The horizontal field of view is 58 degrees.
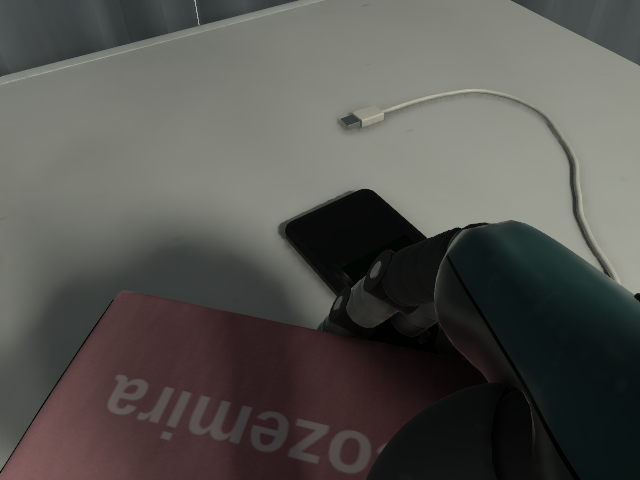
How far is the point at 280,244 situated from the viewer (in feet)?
1.23

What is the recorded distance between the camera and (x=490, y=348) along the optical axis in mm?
106

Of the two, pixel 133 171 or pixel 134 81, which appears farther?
pixel 134 81

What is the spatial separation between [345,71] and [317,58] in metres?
0.04

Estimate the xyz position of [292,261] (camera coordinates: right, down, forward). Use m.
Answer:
(-0.017, 0.014, 0.363)

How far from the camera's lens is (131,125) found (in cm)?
47.4

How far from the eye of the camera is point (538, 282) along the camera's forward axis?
0.11 m

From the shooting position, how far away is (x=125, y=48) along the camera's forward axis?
0.57m

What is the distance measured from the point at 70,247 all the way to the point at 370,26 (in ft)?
1.24

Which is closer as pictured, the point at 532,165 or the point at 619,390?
the point at 619,390

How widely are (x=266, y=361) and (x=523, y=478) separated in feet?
0.38

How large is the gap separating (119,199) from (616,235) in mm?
338

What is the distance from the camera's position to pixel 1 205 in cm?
40.7

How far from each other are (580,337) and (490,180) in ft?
1.11

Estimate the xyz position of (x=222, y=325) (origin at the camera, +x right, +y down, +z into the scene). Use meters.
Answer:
(-0.035, 0.030, 0.204)

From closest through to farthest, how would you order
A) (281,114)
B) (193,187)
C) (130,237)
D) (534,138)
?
(130,237)
(193,187)
(534,138)
(281,114)

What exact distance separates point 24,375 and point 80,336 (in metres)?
0.03

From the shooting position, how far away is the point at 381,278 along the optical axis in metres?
0.18

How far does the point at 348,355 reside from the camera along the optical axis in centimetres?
19.4

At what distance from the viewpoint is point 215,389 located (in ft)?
0.61

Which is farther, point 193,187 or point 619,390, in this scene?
point 193,187

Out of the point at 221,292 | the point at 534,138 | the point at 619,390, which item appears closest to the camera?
the point at 619,390

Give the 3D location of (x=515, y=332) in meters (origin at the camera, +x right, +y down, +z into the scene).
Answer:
(0.034, 0.016, 0.101)
